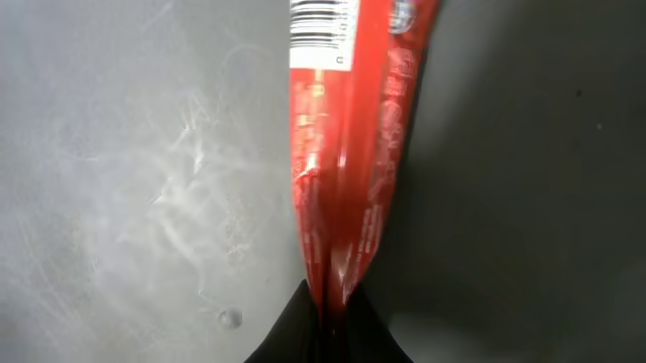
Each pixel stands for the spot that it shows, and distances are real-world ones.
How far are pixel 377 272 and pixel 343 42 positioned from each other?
0.063 metres

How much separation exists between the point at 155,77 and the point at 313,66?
0.041m

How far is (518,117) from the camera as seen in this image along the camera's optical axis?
84mm

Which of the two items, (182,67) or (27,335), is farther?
(27,335)

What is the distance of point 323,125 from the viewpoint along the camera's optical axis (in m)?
0.076

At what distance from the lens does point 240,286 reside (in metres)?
0.095

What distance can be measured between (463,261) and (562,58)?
0.192 feet

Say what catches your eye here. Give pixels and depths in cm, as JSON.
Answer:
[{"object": "white barcode label", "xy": [323, 30], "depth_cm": 7.2}, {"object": "grey basket floor", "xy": [131, 180], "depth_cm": 8.8}, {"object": "red glossy packet", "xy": [343, 171], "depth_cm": 7.7}]

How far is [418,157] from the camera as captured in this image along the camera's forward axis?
87mm

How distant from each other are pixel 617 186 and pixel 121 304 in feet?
0.477

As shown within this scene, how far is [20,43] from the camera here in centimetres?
8.1

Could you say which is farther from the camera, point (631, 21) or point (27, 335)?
point (27, 335)

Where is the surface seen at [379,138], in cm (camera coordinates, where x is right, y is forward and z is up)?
(1.2, 7.7, 1.0)

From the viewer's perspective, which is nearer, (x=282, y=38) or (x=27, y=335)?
(x=282, y=38)

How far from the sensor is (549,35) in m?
0.079

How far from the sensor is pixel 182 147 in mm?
86

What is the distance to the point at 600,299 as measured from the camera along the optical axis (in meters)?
0.096

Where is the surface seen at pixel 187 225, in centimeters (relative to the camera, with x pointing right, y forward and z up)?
(-3.9, 9.1, -1.2)
